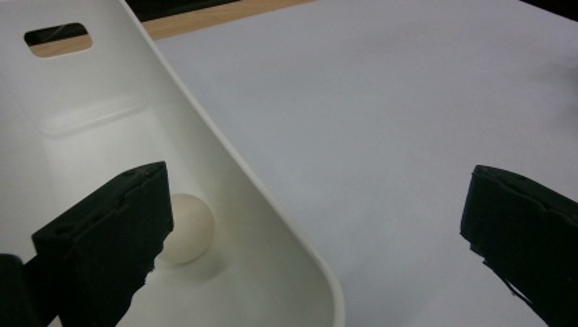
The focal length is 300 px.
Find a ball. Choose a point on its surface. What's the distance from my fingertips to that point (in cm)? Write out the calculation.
Where the fingertips would meet: pixel (314, 183), depth ≈ 11.4 cm
Ball: pixel (190, 228), depth ≈ 18.4 cm
Forward = object depth − fingertip depth = 18.4 − 11.4 = 7.0 cm
Right of the fingertips ≈ -7.1 cm
Down from the fingertips ≈ 3.3 cm
Total distance = √(forward² + right² + down²) = √(7.0² + (-7.1)² + 3.3²) = 10.5 cm
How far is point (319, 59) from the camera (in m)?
0.351
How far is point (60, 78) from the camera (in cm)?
23.7
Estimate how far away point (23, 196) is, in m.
0.206
